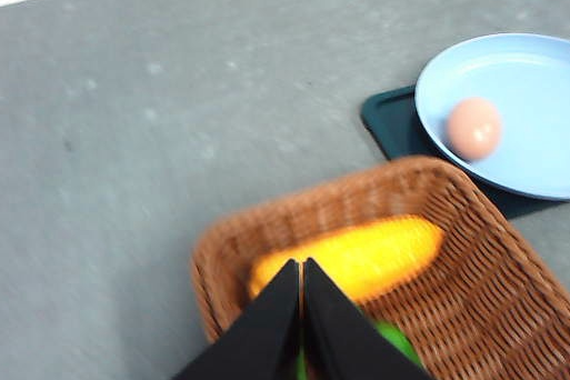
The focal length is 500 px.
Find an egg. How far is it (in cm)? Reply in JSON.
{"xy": [475, 125], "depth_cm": 43.3}
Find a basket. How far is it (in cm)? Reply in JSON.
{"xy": [497, 330], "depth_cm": 32.7}
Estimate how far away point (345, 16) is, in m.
0.61
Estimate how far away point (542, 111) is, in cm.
48.7
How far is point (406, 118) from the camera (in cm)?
48.5
